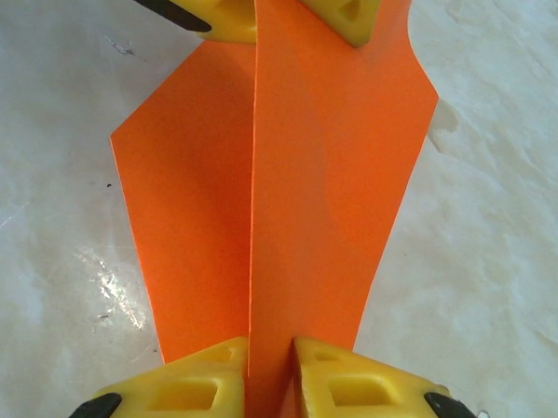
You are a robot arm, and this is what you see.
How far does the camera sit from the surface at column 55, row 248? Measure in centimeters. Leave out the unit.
10.0

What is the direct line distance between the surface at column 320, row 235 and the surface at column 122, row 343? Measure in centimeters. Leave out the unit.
6.2

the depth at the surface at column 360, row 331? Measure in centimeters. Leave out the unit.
11.8

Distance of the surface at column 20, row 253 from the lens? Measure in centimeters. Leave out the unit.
9.6

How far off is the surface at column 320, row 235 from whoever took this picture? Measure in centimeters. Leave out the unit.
10.8

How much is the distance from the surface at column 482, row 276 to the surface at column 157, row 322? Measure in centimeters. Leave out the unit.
12.0

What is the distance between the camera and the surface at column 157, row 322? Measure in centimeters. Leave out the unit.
10.0

